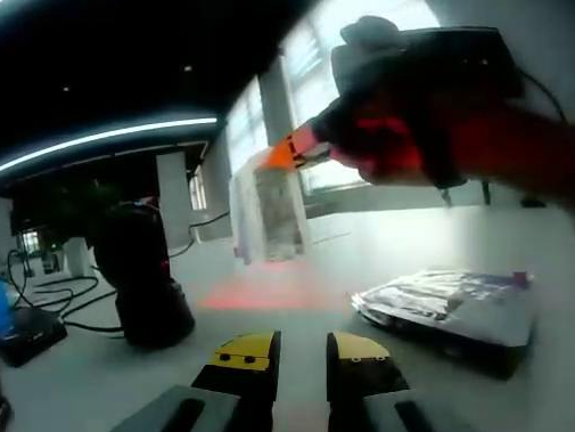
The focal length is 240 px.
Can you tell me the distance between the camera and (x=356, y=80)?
0.537 ft

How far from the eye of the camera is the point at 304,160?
0.24 meters

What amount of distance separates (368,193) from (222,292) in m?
1.58

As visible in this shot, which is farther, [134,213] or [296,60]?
[296,60]

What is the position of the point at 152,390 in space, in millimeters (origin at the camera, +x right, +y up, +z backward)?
(-110, -136, -131)

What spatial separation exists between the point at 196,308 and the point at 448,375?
0.33m

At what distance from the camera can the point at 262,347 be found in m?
0.10

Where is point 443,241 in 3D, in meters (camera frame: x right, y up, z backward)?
(0.307, -0.046, -0.401)

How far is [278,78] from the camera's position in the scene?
2.49m

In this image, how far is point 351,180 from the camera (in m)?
1.93

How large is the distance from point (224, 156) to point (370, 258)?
15.149 ft

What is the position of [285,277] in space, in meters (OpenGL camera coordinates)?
(-0.004, -0.107, -0.412)

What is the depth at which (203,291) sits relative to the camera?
0.41 metres

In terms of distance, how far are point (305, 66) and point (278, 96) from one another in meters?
0.55

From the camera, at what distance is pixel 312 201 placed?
2.37m

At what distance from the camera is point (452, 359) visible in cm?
11.0

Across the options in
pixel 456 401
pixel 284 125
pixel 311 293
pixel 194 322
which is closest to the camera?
pixel 456 401

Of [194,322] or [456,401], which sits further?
[194,322]

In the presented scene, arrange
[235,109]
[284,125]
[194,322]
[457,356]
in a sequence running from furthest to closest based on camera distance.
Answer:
[235,109] → [284,125] → [194,322] → [457,356]

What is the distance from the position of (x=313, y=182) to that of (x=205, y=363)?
2258mm

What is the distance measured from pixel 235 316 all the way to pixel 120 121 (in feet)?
12.34

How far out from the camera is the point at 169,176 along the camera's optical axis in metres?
4.63
